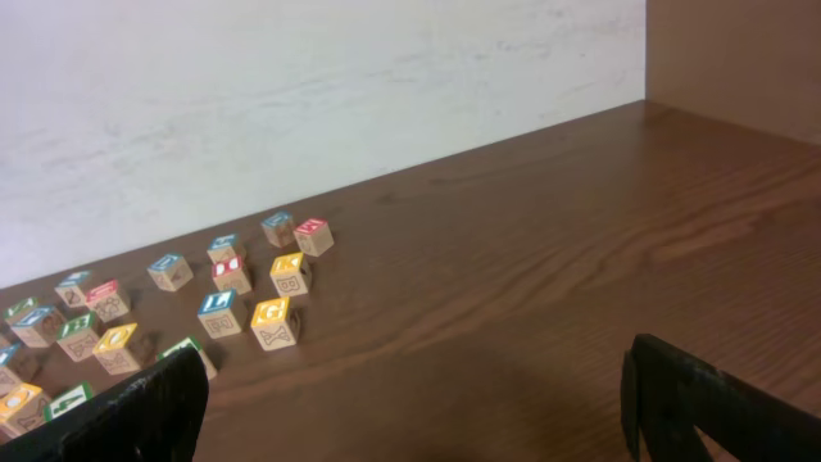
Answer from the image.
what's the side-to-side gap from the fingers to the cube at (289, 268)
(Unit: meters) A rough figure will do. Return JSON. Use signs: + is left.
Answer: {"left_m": 0.12}
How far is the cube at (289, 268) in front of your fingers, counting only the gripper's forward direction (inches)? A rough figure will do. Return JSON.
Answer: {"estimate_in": 11}
